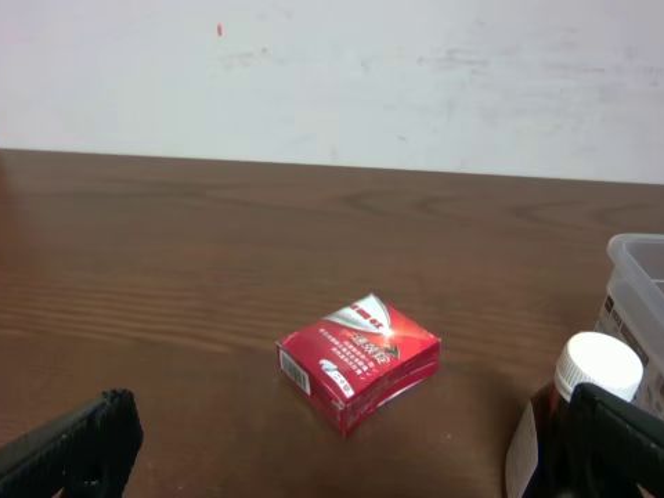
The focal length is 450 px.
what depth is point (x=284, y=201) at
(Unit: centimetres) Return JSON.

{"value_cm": 54.0}

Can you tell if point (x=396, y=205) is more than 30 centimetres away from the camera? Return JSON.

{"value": true}

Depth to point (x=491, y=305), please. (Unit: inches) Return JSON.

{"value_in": 14.9}

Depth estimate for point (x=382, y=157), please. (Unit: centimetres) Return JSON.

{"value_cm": 62.5}

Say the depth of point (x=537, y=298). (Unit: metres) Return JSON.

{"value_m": 0.389}

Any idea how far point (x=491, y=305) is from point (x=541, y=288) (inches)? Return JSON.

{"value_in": 2.3}

